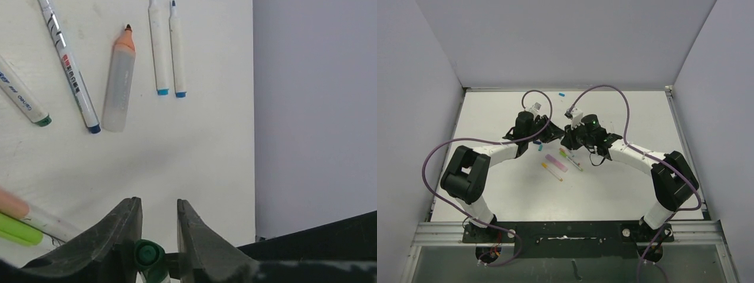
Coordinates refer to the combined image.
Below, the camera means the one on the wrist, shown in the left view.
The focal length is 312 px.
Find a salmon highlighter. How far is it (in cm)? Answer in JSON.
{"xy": [118, 79], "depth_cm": 28.3}
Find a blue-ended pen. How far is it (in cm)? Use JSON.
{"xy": [64, 56], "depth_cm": 23.5}
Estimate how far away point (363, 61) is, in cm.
57.3
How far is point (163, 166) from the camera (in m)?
0.377
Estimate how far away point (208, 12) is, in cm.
44.6
